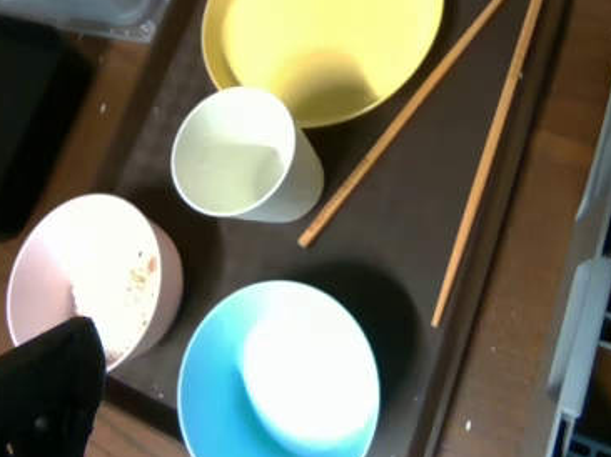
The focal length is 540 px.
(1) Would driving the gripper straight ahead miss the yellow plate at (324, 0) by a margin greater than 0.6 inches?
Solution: Yep
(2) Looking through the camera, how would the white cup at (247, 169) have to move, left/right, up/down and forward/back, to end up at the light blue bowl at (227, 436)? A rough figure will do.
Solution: 0 inches to the left, 6 inches down, 1 inch back
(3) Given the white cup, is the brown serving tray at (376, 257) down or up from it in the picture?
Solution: Down
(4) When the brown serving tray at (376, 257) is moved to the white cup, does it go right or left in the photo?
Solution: Left
